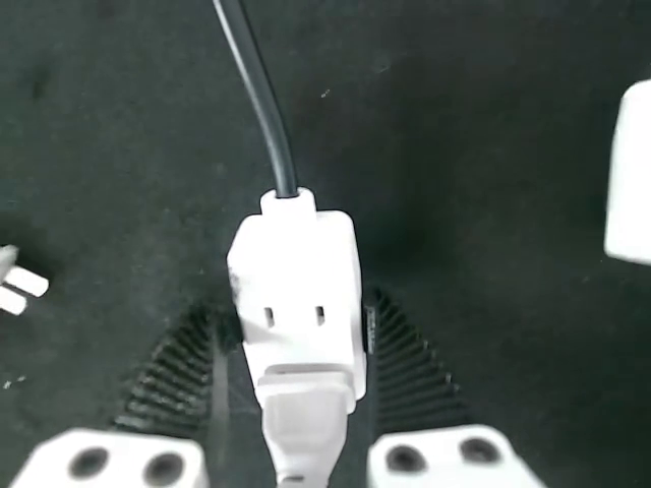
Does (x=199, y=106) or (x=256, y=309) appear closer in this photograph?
(x=256, y=309)

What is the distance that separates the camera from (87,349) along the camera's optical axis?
0.593ft

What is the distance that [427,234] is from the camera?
6.09 inches

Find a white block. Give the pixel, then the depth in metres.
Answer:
(631,173), 0.141 metres

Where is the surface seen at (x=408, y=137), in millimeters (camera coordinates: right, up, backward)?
(28, 32, -148)

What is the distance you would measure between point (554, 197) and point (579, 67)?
39 millimetres

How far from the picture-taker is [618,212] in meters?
0.144

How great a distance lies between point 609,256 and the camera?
0.149 m

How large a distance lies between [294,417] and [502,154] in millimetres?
100

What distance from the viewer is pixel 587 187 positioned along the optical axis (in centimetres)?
14.5

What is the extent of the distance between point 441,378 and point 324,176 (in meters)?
0.080

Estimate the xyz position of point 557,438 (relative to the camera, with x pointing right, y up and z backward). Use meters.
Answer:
(0.085, -0.072, -0.166)

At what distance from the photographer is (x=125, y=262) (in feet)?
0.558

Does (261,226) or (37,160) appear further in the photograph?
(37,160)

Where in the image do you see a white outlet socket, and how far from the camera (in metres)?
(296, 290), 0.115 metres

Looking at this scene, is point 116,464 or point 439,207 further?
point 439,207

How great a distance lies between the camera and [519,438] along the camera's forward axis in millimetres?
168

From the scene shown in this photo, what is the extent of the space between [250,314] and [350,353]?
0.028 meters

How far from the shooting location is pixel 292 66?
5.78 inches

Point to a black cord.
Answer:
[255, 92]
